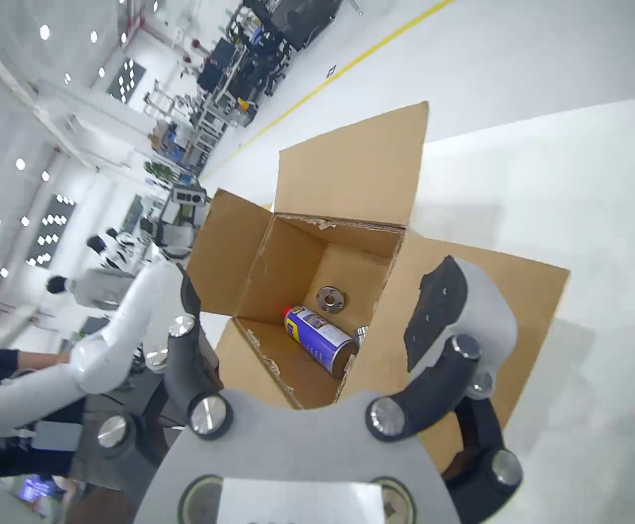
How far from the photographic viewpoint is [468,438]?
2.68 inches

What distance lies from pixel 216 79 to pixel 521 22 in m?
3.779

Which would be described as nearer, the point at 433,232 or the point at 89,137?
the point at 433,232

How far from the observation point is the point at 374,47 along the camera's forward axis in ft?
6.301

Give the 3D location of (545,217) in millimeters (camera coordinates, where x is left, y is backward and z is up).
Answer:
(-289, -268, 45)

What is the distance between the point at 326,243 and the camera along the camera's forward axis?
0.570 meters

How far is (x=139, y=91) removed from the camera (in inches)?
193.97

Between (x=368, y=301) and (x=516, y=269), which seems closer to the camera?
(x=516, y=269)

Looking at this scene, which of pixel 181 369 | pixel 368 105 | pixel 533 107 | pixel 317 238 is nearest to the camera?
pixel 181 369

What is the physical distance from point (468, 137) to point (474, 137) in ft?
0.033

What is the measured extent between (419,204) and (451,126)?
1.027 m

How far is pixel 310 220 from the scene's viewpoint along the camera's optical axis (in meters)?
0.386

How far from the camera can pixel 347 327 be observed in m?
0.446

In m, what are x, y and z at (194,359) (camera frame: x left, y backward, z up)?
(0.036, -0.072, -0.032)

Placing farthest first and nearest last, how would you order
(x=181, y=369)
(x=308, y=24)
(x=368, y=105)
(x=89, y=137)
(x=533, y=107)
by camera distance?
(x=89, y=137), (x=308, y=24), (x=368, y=105), (x=533, y=107), (x=181, y=369)

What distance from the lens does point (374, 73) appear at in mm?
1798

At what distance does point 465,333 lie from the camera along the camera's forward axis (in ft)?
0.232

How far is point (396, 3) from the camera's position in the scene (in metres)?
1.910

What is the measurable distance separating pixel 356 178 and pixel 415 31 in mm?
2129

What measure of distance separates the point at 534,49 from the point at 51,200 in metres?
7.845

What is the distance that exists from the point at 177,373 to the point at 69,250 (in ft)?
23.380

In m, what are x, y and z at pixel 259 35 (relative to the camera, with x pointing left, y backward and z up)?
(0.706, -3.091, 3.044)

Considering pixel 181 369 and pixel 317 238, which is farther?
pixel 317 238
